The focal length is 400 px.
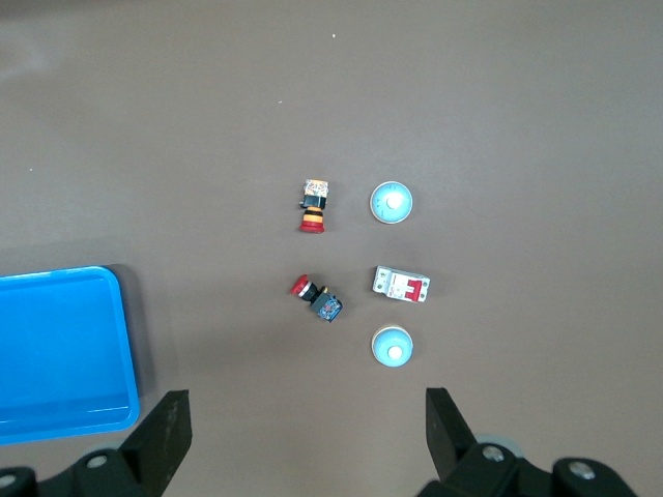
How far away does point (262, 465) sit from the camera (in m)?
0.660

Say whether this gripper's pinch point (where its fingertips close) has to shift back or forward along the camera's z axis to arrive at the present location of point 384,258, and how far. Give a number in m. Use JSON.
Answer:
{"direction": "forward", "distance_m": 0.469}

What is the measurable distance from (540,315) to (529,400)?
141mm

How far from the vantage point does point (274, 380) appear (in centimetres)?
64.9

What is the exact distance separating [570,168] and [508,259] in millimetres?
169

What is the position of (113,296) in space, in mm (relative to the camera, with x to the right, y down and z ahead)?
(-334, 71, 604)

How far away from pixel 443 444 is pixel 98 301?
657 millimetres

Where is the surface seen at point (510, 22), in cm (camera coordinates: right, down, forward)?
(26.6, -34.5, 60.0)

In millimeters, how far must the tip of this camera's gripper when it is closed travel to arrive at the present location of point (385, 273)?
434

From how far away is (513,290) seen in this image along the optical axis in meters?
0.634

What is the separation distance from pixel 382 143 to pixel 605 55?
0.361m

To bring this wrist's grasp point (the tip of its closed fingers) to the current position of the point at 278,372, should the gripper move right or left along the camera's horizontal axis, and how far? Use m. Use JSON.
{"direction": "left", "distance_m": 0.079}

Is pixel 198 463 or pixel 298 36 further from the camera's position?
pixel 198 463

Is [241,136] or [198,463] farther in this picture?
[198,463]

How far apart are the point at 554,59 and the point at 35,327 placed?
0.917m

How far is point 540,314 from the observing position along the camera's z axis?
2.087ft

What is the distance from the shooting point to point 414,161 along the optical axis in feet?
2.032

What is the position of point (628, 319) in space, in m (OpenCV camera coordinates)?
(0.471, 0.111, 0.635)

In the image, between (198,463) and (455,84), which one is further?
(198,463)

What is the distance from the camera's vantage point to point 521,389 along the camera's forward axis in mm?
647

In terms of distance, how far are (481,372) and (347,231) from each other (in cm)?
31.4

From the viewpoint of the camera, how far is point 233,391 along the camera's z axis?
0.651 m

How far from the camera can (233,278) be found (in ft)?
2.087

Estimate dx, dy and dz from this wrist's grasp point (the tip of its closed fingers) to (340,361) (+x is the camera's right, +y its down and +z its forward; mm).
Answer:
(21, 120, 482)

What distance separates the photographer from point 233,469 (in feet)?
2.168
